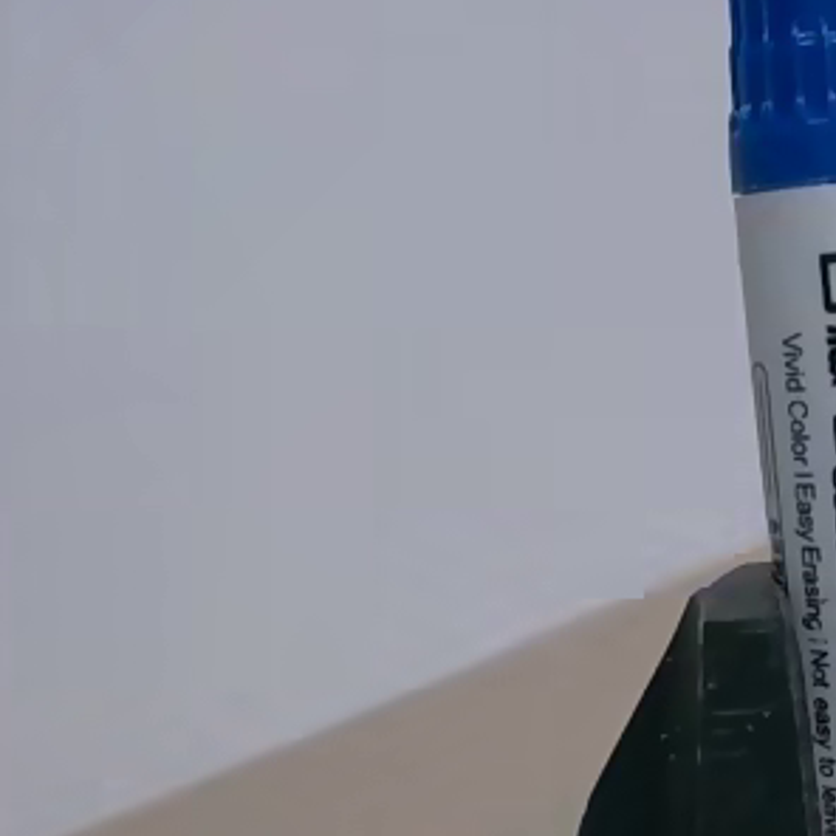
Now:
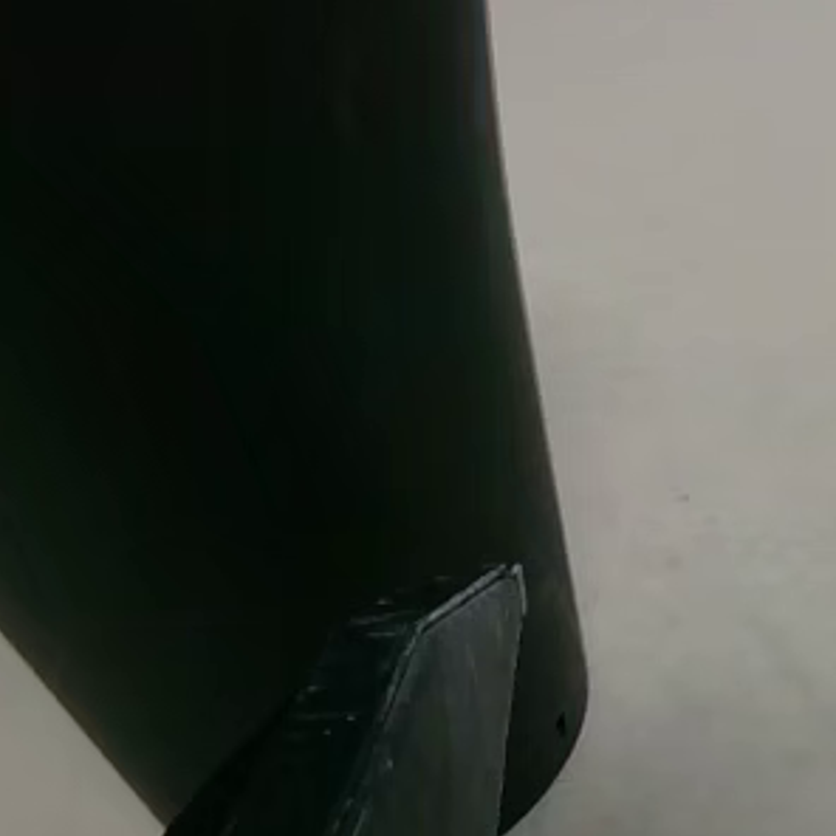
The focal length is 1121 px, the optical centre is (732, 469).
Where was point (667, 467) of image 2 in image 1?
out of view
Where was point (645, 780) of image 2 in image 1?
out of view
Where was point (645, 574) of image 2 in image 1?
out of view
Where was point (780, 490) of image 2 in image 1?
out of view
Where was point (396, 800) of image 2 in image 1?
on the gripper
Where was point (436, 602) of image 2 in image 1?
on the gripper
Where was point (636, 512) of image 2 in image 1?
out of view
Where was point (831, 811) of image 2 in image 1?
out of view
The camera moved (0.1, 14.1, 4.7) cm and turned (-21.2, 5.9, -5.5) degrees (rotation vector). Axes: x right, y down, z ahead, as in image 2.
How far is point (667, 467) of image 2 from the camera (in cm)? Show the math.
Same point in image 1: out of view, so can't triangulate
Estimated depth ≈ 20.9 cm
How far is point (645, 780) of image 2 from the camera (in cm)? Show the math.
Same point in image 1: out of view, so can't triangulate
Estimated depth ≈ 15.5 cm
